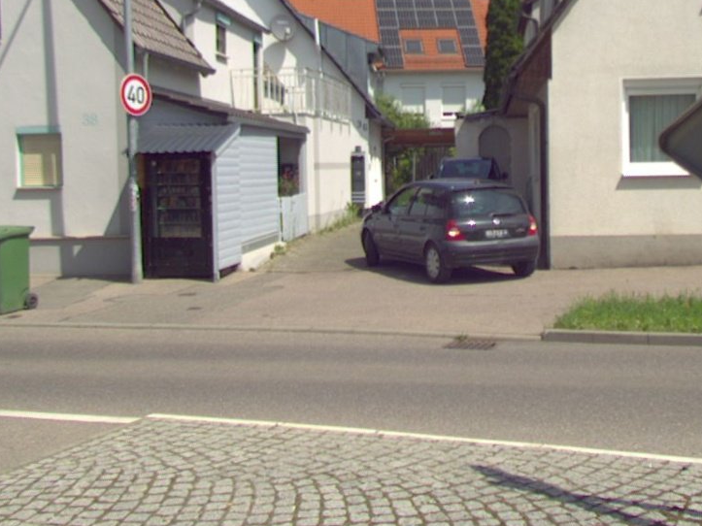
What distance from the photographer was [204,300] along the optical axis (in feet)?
42.8

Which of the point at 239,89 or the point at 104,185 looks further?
the point at 239,89

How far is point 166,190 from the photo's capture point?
15.0 meters

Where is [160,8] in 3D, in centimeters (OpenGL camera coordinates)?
(-369, 481, -1867)

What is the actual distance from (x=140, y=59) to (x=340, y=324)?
703 cm

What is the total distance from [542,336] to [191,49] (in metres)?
11.5

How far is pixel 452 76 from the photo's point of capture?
49440 mm

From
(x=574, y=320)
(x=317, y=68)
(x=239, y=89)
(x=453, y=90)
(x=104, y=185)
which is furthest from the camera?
(x=453, y=90)

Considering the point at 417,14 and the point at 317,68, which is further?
the point at 417,14

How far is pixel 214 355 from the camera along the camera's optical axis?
931cm

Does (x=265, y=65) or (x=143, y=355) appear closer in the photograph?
(x=143, y=355)

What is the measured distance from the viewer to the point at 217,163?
1430 cm

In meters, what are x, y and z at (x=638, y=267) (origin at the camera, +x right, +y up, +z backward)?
(4.39, -0.07, -14.63)

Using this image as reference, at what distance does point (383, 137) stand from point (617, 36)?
59.4 ft

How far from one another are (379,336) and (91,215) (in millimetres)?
7410

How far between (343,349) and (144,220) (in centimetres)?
675

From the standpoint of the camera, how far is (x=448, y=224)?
44.4 ft

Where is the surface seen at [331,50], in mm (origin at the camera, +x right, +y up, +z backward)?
(-555, 6151, -28548)

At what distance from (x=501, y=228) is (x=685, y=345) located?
5.10m

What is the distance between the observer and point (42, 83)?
615 inches

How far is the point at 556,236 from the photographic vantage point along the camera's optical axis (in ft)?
48.4

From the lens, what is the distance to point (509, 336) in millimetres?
9598

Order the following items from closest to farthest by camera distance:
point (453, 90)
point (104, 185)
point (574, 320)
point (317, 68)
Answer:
1. point (574, 320)
2. point (104, 185)
3. point (317, 68)
4. point (453, 90)
